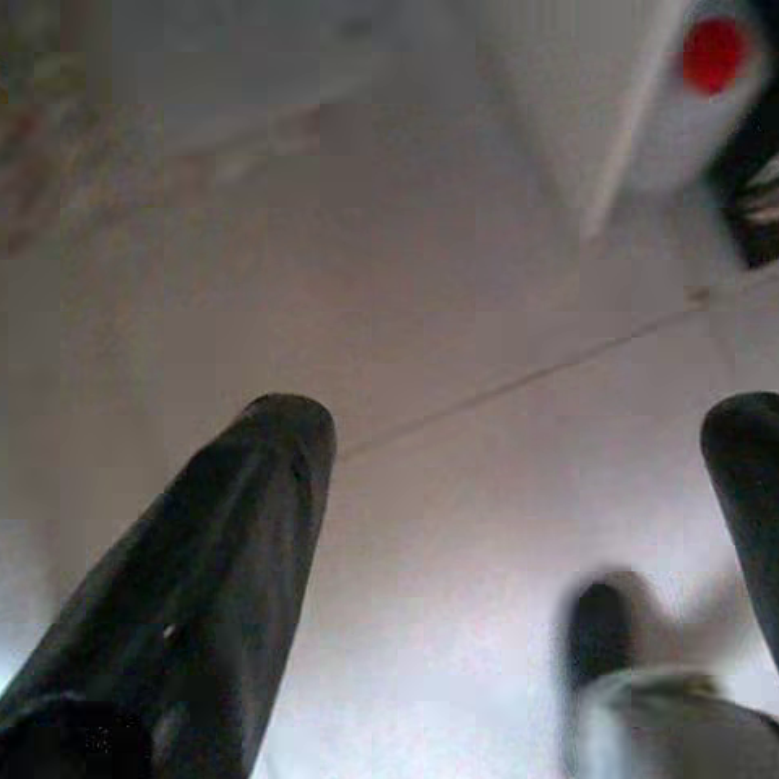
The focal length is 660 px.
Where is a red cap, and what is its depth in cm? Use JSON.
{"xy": [714, 55], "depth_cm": 41.6}
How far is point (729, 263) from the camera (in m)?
0.633
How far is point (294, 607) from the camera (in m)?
0.084
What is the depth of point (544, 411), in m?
0.642
